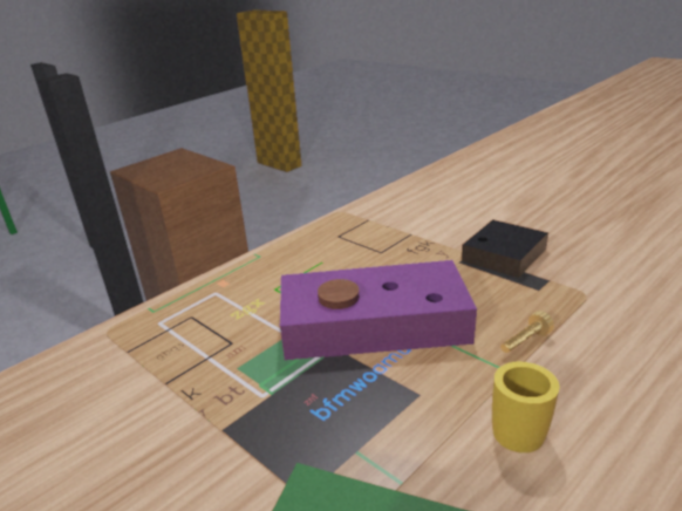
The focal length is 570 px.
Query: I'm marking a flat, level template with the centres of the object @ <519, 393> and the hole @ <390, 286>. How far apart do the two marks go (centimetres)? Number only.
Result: 15.0
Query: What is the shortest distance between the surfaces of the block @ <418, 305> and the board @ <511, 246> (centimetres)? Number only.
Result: 5.5
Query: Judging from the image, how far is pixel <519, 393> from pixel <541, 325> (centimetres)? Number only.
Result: 9.6
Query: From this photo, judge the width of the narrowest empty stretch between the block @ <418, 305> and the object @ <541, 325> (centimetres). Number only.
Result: 2.2
